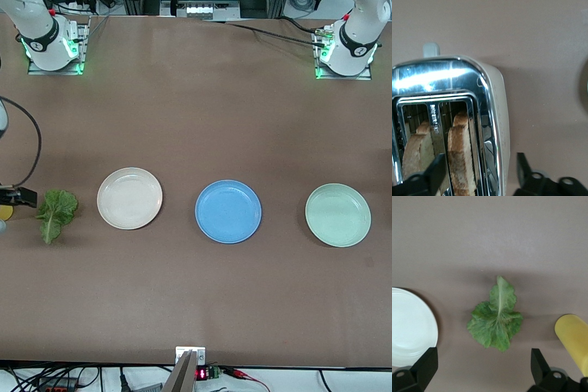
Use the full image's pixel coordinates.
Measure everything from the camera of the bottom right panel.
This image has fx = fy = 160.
[request] Depth estimate for the leaf at (496, 318), please. Give it in millimetres.
[reply] The camera is 355 millimeters from the leaf at (496, 318).
[request] Can you estimate how far the spot at pixel (468, 375) is from the leaf at (496, 318) in millimetres?
[reply] The distance is about 182 millimeters.
[request] How far are the spot at pixel (533, 359) and the yellow squeeze bottle at (585, 347) from each other in millimetres?
[reply] approx 152 millimeters
[request] Estimate the distance from the camera to the yellow squeeze bottle at (585, 347). Give it in millimetres.
[reply] The yellow squeeze bottle at (585, 347) sits about 236 millimeters away.
[request] Compute the depth difference, the spot at pixel (394, 341) minus the spot at pixel (551, 287). Give it in millimetres.
[reply] My estimate is 61 millimeters.
[request] Tell me the distance from the camera to the spot at pixel (528, 225). Give it in millimetres.
[reply] Its depth is about 322 millimeters.
[request] Can you estimate how far the spot at pixel (566, 222) is from the spot at pixel (528, 225) in millimetres?
[reply] Looks like 77 millimeters.
